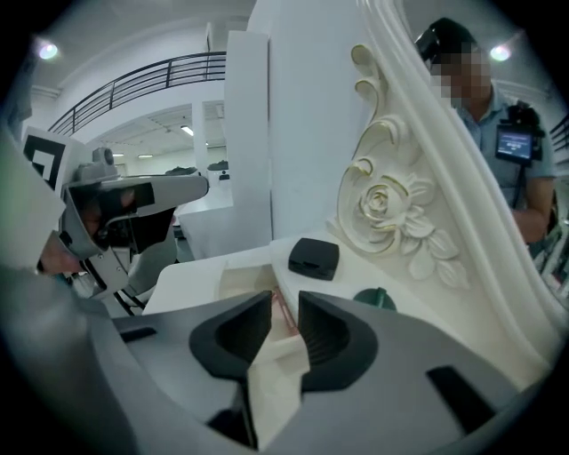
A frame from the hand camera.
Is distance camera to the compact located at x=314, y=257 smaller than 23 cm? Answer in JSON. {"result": true}
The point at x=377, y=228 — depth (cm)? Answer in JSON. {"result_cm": 14.2}
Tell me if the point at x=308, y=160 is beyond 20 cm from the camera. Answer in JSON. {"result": true}
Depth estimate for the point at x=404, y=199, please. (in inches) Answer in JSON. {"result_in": 4.5}
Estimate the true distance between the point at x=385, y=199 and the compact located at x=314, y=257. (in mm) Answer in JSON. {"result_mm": 109}
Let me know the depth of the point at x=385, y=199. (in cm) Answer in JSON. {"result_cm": 12.6}
